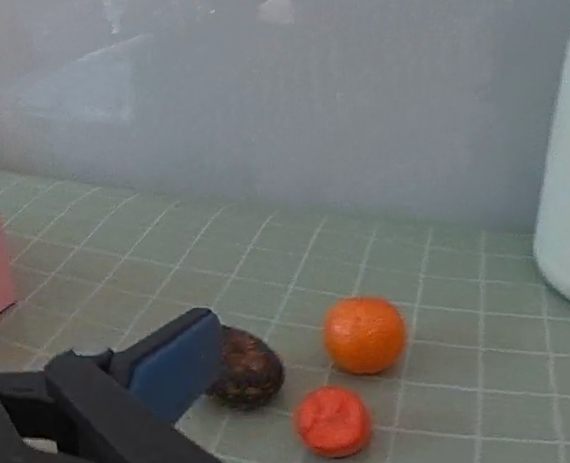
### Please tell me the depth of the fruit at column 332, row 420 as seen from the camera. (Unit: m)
0.260 meters

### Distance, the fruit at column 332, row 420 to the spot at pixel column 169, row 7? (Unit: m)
0.355 meters

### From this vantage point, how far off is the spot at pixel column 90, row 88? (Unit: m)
0.532 meters

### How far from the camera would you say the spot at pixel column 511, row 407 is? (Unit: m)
0.285 meters

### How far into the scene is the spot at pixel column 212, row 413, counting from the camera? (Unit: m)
0.291 meters

